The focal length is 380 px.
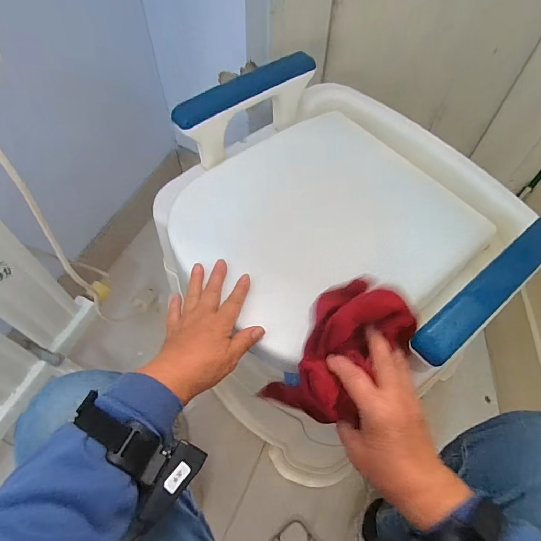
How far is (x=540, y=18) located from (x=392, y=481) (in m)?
0.713

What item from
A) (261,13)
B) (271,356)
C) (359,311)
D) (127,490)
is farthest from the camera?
(261,13)

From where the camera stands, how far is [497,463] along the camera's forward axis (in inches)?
15.56

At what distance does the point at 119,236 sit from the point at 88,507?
33.24 inches

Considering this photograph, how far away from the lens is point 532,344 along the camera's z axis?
2.444ft

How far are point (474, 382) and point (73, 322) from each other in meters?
0.877

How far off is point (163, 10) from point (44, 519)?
864 mm

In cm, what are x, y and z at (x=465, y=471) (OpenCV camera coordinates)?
(22.3, 23.0, 41.5)

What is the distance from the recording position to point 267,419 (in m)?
0.727

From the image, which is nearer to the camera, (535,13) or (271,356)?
(271,356)

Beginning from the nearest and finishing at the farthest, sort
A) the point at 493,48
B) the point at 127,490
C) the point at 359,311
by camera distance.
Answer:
the point at 127,490 < the point at 359,311 < the point at 493,48

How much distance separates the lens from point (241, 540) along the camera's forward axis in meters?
0.678

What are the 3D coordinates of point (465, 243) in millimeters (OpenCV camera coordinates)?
(272, -37, 519)

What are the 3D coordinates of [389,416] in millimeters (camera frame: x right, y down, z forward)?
(107, 133, 332)

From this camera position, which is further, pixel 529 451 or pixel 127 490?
pixel 529 451

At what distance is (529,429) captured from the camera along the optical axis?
0.399 m

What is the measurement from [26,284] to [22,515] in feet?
1.401

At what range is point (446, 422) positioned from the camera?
832mm

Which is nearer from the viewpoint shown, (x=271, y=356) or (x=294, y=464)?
(x=271, y=356)

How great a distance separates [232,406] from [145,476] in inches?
17.26

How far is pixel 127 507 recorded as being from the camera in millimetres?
296

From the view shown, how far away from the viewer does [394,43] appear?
73.4cm

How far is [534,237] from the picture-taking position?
426 mm
